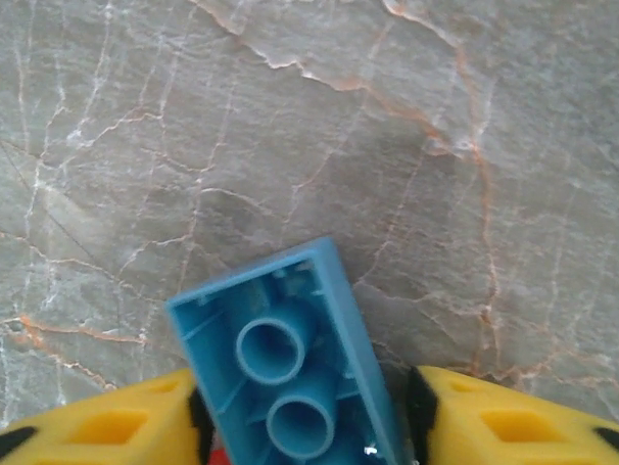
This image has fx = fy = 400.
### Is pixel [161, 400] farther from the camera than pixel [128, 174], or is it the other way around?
pixel [128, 174]

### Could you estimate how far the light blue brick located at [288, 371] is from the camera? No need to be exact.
about 76 mm

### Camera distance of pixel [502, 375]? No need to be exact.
about 89 mm

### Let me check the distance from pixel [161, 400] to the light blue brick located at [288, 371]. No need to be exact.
about 23 mm

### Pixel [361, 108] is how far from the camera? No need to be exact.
about 88 mm

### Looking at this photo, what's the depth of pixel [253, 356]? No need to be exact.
about 78 mm

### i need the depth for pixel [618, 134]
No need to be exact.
about 79 mm

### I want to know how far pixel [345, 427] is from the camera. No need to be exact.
about 86 mm

